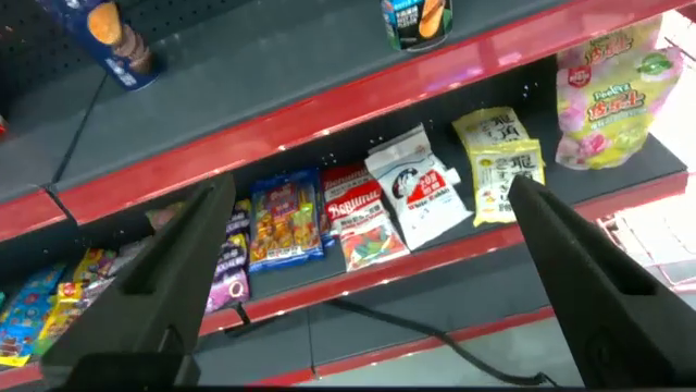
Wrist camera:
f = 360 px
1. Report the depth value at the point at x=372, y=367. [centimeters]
101.2
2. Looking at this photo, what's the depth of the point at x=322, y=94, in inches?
13.8
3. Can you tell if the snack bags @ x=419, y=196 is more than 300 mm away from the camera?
yes
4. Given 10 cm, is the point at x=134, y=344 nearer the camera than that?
yes
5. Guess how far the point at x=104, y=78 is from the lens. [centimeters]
55.1
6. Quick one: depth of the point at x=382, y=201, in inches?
29.5
